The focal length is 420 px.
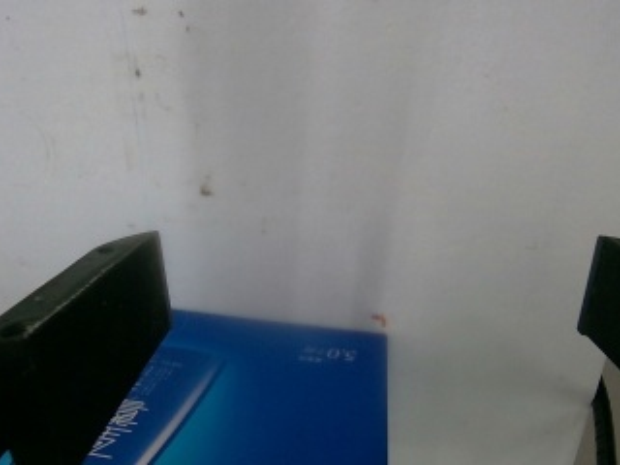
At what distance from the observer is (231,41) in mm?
228

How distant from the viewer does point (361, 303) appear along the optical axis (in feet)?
0.878

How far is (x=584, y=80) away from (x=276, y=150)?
0.166m

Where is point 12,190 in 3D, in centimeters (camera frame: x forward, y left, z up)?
(28.2, 19.3, 2.7)

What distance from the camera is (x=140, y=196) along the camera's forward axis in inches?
10.57

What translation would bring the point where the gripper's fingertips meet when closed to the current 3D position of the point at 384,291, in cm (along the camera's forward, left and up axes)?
(15.0, -3.2, -3.0)

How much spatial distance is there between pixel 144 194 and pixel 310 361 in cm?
14.5

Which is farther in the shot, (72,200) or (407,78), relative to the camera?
(72,200)

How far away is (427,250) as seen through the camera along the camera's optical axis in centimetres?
24.9

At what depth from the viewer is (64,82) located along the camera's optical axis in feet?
0.824

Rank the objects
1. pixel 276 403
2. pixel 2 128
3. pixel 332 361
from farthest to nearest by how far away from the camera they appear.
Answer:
pixel 2 128 > pixel 332 361 > pixel 276 403

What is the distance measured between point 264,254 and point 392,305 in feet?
0.285

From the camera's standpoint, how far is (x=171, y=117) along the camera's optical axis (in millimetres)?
248

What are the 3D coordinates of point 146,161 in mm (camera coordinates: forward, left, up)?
(260, 99, 43)

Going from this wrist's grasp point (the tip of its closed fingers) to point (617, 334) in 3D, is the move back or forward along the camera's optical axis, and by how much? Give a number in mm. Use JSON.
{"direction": "back", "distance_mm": 31}

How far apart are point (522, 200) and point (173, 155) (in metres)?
0.204

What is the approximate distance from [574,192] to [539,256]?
4.1cm

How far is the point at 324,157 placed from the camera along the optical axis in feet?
0.790

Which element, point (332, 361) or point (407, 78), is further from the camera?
point (332, 361)

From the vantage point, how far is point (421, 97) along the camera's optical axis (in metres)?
0.222

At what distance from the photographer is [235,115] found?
9.50 inches

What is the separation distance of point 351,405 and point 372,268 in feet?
0.272

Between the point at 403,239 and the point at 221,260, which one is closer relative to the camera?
the point at 403,239

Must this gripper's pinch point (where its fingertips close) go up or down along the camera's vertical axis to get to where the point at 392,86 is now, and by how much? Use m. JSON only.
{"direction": "up", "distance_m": 0.086}

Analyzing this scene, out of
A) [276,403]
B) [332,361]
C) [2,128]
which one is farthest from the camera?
[2,128]

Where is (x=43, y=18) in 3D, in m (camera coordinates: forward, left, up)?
(0.241, 0.148, 0.119)

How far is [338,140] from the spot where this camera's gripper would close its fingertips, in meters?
0.137
